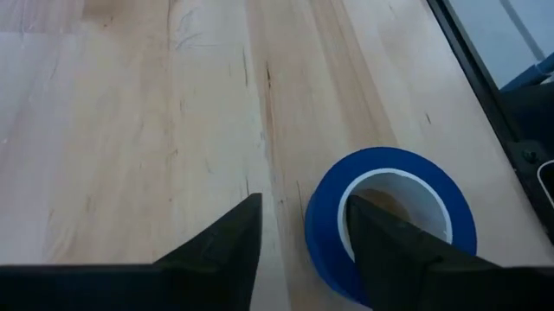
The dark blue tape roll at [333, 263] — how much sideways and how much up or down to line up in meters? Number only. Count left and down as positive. (-0.008, +0.011)
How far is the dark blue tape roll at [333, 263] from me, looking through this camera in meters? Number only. 0.095
